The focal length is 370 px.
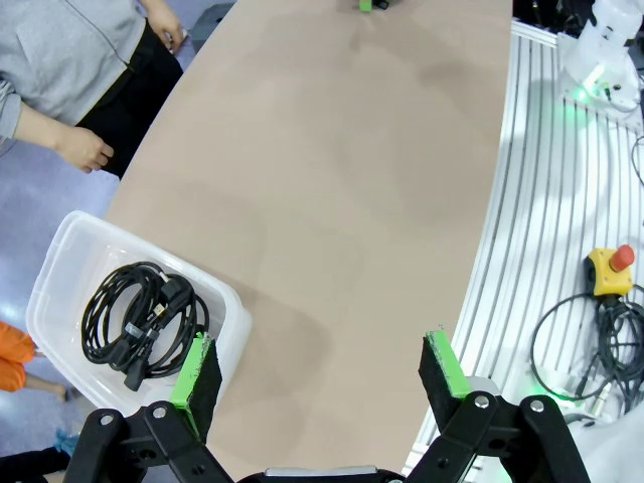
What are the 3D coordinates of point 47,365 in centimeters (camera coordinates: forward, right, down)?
(148.3, -144.6, 62.0)

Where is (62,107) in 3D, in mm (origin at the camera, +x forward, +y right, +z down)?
(602, -551, -305)

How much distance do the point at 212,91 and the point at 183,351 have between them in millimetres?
461

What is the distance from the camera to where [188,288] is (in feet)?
1.438

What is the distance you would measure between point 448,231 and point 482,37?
1.317 ft

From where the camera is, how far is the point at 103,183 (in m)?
1.752

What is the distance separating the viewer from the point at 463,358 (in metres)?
0.554

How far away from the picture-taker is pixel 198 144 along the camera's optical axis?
58.1 centimetres

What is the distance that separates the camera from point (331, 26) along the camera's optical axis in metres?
0.612

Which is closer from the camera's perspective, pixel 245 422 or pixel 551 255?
pixel 245 422

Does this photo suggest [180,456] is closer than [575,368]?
Yes

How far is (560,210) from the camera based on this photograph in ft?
1.931

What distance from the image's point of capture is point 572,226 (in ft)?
1.891

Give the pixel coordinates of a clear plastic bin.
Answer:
[69, 248]

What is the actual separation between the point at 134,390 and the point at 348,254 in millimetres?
335

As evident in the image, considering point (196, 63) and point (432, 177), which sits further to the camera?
point (196, 63)

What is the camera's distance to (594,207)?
576 mm

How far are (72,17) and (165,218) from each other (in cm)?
48.6
